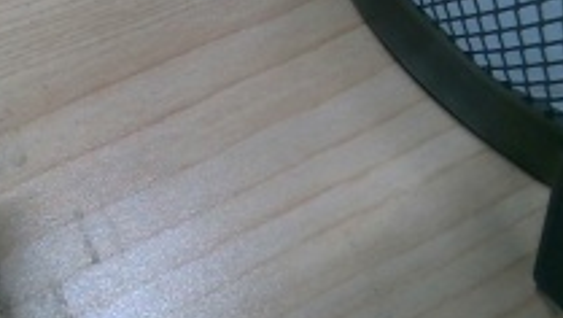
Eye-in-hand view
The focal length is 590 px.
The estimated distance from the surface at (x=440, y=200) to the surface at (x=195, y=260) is 6.2 cm.
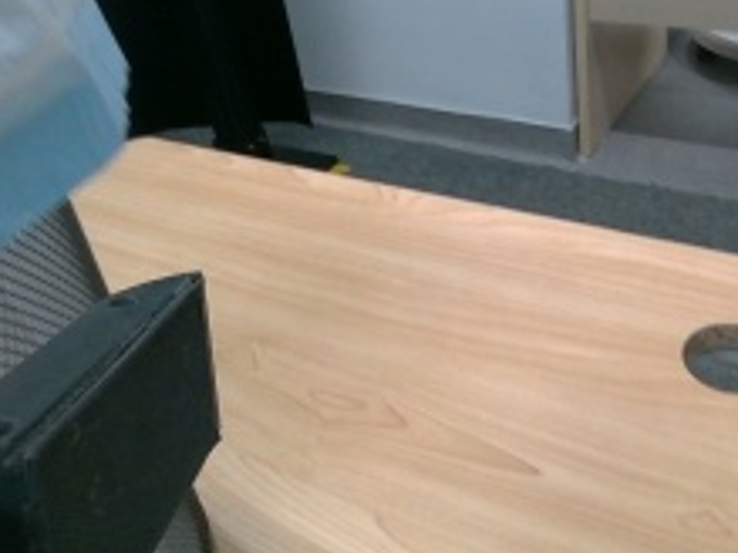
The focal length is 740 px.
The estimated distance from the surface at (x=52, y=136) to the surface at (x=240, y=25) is 152.1 cm.
